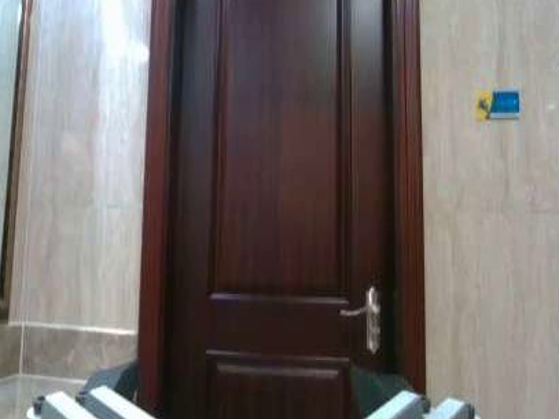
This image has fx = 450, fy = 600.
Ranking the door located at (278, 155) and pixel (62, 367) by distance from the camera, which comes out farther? The door located at (278, 155).
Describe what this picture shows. A dark reddish-brown paneled door with a silver handle is set between pale beige walls, with a small blue and yellow sign on the right and gripper parts along the bottom edge.
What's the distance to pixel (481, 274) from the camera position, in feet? 4.2 feet.
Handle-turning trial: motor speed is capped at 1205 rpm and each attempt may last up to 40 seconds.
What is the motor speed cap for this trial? 1205 rpm
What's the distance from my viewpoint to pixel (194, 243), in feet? 4.5 feet.
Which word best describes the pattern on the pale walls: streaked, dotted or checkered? Streaked
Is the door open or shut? The door is shut.
